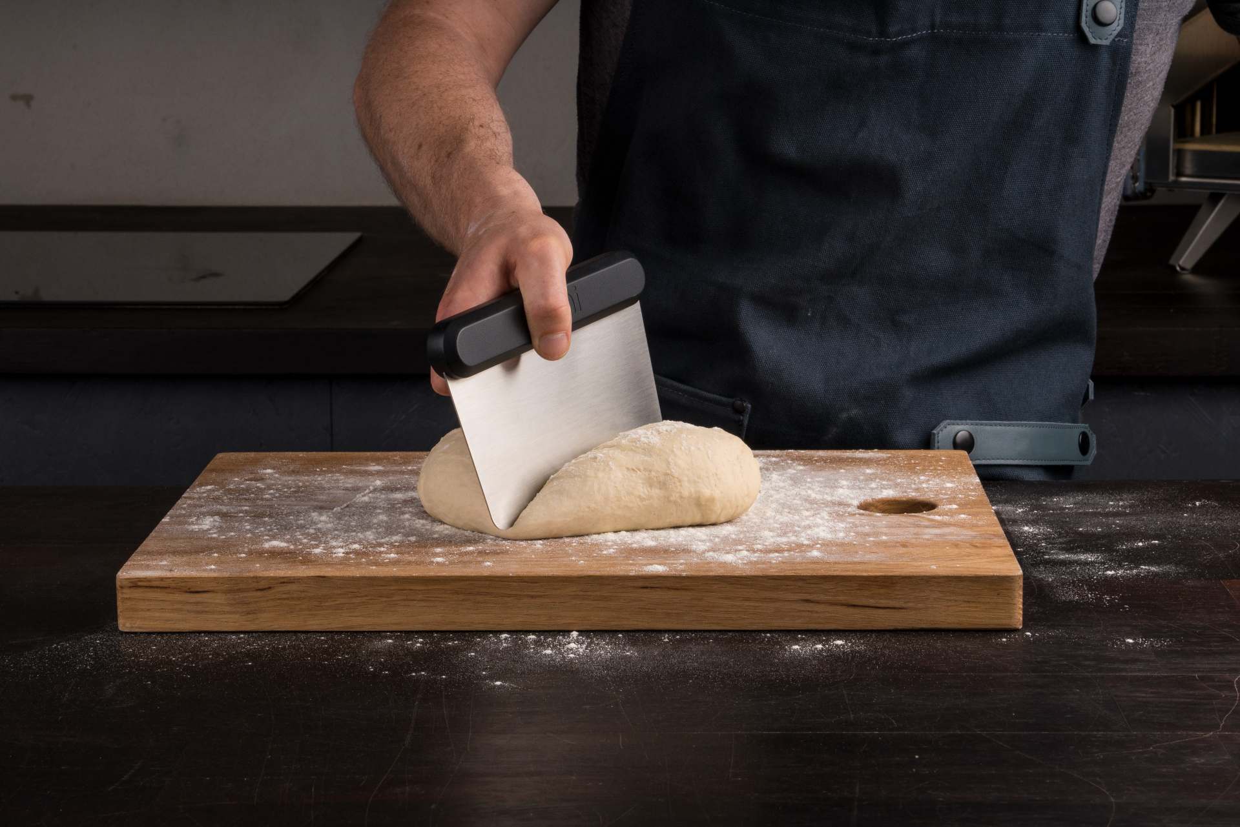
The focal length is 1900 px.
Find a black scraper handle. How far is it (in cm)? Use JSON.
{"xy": [509, 316], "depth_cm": 106.6}
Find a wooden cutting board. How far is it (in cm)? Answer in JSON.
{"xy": [575, 581], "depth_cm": 101.7}
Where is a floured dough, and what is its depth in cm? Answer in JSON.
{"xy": [606, 483], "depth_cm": 109.2}
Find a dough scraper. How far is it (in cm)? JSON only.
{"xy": [541, 390], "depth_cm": 112.2}
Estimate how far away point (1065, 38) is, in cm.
126.4
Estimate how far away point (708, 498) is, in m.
1.092
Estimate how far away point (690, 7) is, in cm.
129.9
